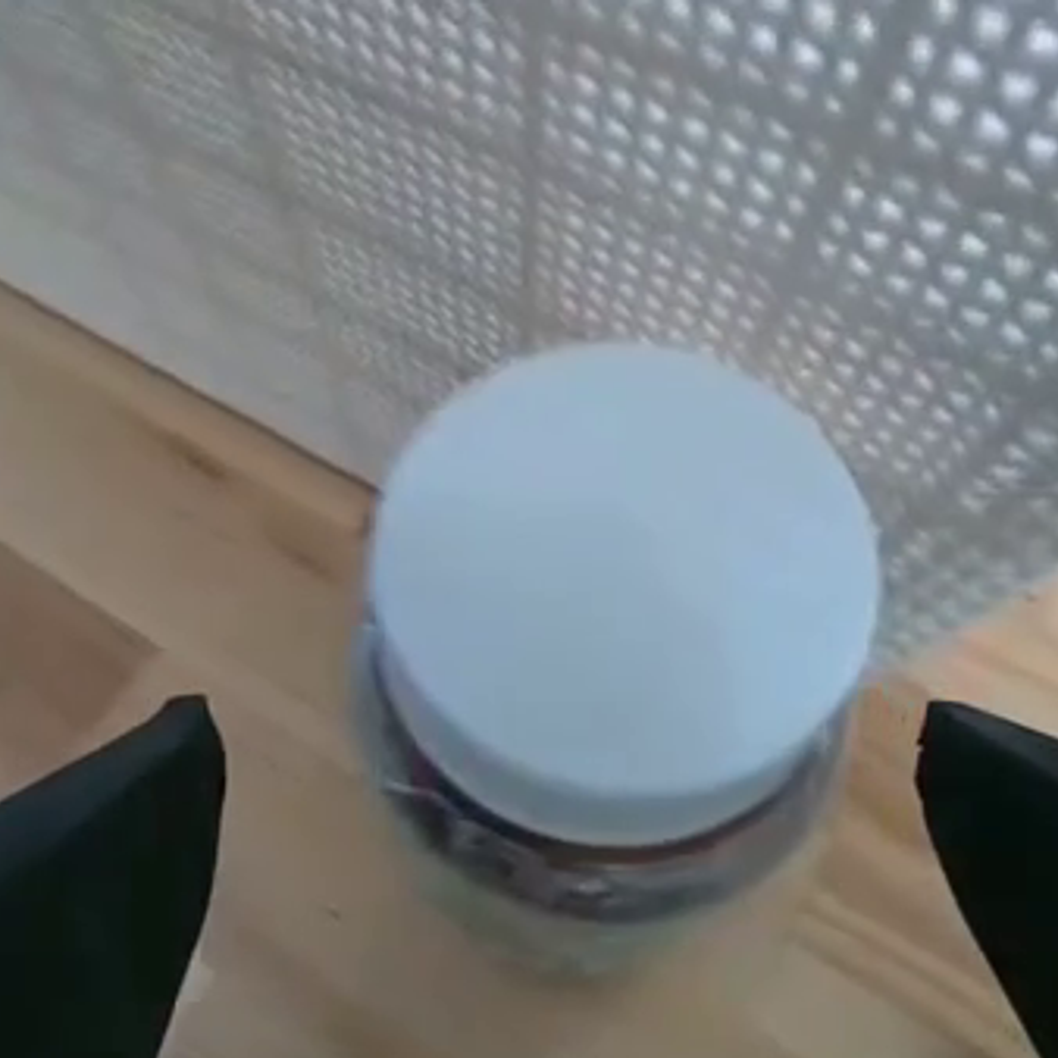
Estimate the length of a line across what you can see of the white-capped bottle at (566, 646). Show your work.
Physical span ~ 4.9 cm
Endpoints: (364, 620), (854, 684)
Span in pixels = sqrt((854 - 364)**2 + (684 - 620)**2) = 494 px
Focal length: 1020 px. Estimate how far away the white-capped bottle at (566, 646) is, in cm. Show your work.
Distance from the camera = focal length * physical span / span in pixels = 1020 * 4.9 / 494 = 10.1 cm
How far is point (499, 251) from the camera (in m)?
0.13
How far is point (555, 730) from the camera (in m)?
0.10
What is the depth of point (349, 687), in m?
0.22
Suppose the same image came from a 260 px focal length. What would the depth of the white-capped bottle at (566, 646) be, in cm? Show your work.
Distance from the camera = focal length * physical span / span in pixels = 260 * 4.9 / 494 = 2.6 cm
